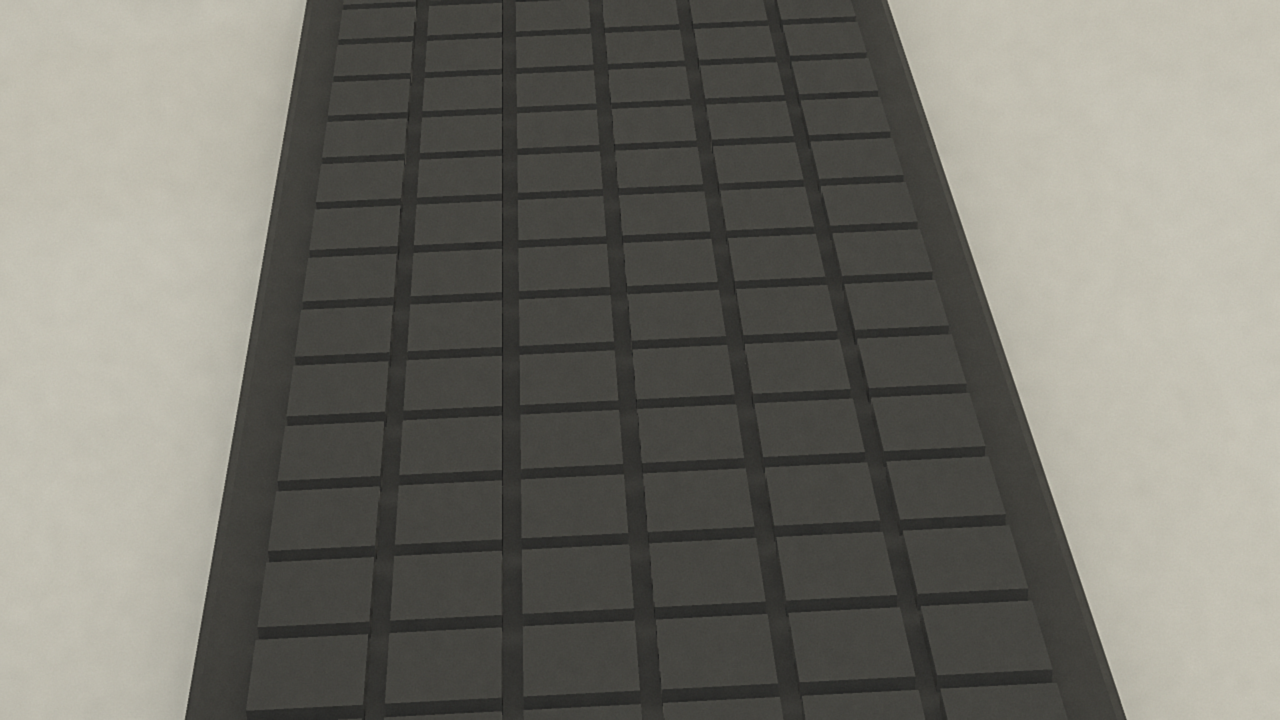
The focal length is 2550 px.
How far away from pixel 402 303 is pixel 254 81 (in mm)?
135

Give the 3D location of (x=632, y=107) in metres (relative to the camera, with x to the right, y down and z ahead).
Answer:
(-0.002, -0.051, 0.513)

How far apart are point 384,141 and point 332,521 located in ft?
0.43

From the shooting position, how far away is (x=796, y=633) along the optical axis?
1.180 feet

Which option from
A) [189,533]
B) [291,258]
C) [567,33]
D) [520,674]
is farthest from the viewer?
[567,33]

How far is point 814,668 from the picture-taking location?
35.3 centimetres

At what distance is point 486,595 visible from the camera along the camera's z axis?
0.37 meters

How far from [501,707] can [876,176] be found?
168mm

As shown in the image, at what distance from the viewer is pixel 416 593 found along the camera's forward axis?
14.59 inches

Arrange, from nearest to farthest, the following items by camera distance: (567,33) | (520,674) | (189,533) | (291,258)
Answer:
(520,674), (189,533), (291,258), (567,33)

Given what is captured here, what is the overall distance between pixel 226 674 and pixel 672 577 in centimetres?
6.6

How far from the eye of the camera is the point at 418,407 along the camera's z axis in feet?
1.36

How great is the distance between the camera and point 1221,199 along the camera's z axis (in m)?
0.51

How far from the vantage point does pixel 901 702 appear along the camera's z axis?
34.6 centimetres

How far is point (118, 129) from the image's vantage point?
54.8cm

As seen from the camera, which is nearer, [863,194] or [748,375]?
[748,375]

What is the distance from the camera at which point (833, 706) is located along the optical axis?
345 millimetres

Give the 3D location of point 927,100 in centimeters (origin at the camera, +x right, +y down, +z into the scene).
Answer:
(6.2, -5.6, 54.9)

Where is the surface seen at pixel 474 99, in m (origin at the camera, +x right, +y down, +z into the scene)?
(-0.034, -0.053, 0.516)

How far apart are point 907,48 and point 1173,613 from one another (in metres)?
0.21

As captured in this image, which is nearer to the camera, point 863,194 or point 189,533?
point 189,533

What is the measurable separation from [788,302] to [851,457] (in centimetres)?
4.9
